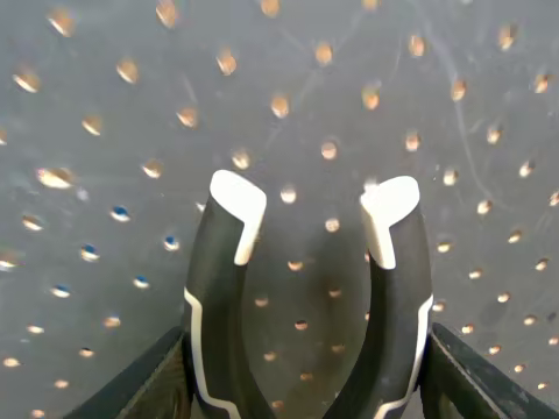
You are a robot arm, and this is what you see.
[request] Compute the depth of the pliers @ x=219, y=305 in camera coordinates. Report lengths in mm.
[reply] It's about 82 mm away.
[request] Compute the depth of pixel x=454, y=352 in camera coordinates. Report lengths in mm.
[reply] It's about 78 mm away.
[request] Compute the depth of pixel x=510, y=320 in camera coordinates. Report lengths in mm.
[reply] It's about 143 mm away.
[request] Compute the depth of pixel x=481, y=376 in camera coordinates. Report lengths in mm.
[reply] It's about 69 mm away.
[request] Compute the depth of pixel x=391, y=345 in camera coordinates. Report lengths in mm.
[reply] It's about 85 mm away.
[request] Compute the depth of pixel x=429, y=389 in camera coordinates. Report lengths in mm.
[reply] It's about 84 mm away.
